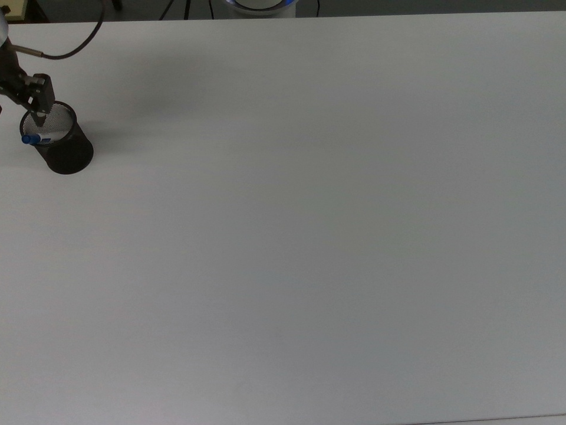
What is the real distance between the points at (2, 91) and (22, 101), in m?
0.029
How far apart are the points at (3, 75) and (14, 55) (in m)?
0.031
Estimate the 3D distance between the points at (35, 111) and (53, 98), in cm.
3.1
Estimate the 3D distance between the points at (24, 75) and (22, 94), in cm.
4.1
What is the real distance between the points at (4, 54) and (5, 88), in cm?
6.5
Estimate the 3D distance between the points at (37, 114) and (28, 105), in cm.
2.9
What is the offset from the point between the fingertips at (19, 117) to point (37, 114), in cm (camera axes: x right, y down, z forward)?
4.0, 0.1, -2.5
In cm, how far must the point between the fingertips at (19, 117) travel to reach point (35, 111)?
6.3
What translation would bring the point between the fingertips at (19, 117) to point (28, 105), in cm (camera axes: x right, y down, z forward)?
4.1, -0.7, -5.2
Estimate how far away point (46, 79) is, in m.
0.724
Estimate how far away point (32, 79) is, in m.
0.717
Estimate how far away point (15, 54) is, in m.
0.689
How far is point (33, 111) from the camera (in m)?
0.762
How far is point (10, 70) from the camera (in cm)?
68.3
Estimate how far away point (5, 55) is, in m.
0.663
